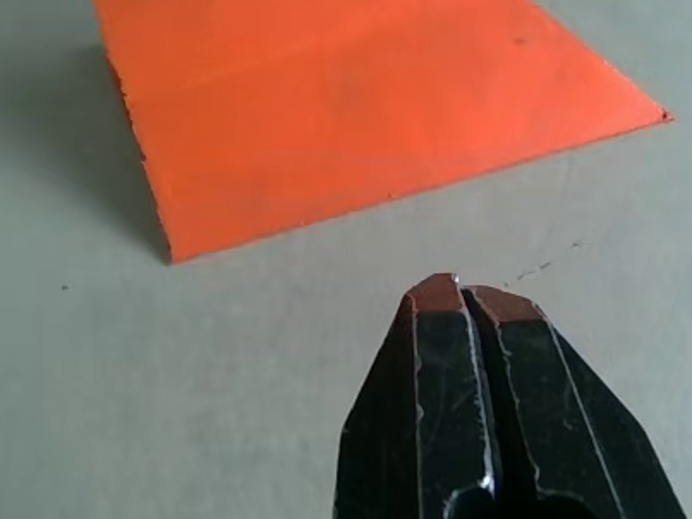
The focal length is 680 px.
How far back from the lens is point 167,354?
That's 15.0 centimetres.

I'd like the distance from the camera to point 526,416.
6.5 centimetres or so.

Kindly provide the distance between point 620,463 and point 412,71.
The distance is about 14.0 centimetres.

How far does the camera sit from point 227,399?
It's about 14.7 centimetres away.

